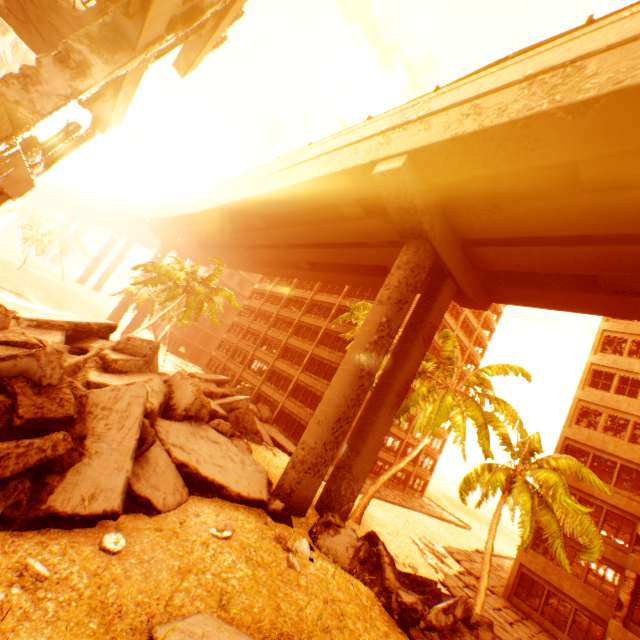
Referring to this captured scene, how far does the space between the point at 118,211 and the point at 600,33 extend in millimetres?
67359

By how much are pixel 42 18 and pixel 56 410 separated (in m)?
8.26

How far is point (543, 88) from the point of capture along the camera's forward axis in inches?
380

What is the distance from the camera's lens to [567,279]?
16031 mm

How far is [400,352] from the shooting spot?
53.6 feet

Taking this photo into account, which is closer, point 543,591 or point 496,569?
point 543,591

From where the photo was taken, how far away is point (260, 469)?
44.5 feet

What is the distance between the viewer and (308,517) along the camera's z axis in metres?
13.6

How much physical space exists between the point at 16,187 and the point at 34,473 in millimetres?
6299

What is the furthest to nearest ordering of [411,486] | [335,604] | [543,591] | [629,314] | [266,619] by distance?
1. [411,486]
2. [543,591]
3. [629,314]
4. [335,604]
5. [266,619]

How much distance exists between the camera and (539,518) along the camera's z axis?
1237 centimetres

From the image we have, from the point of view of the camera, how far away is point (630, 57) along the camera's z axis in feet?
26.9

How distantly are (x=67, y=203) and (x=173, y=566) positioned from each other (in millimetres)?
95019

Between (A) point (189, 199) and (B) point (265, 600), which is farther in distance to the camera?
(A) point (189, 199)

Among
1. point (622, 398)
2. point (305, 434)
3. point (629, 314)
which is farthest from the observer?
point (622, 398)

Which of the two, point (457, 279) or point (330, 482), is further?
point (457, 279)

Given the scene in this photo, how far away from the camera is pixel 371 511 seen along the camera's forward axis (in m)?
21.1

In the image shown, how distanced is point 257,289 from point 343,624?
44790 mm

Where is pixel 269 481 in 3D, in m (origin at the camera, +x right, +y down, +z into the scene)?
(-2.23, 7.12, 14.11)

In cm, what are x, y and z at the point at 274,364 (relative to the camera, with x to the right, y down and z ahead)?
(-520, 508, 3656)

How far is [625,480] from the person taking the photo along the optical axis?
1049 inches

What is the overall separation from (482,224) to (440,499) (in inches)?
2427

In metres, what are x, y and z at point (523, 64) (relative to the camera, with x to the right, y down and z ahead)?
(6.71, -8.43, 10.55)
